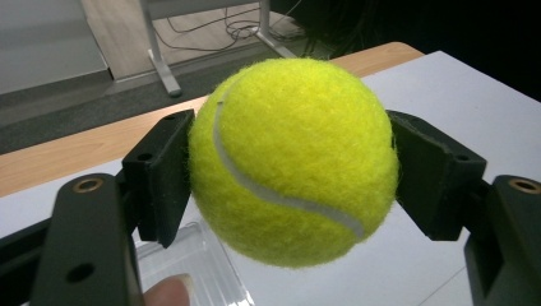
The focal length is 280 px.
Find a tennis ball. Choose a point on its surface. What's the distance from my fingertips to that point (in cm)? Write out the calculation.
Where the fingertips would meet: at (282, 141), depth: about 10.8 cm
Tennis ball: at (294, 161), depth: about 7.7 cm
Forward = object depth - fingertip depth = 7.7 - 10.8 = -3.1 cm
Right of the fingertips: about 0.2 cm
Down from the fingertips: about 0.7 cm
Distance = sqrt(forward^2 + right^2 + down^2) = sqrt((-3.1)^2 + 0.2^2 + 0.7^2) = 3.2 cm
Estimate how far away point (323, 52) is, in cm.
191.4
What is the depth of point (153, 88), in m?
1.593
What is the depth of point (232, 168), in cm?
8.2
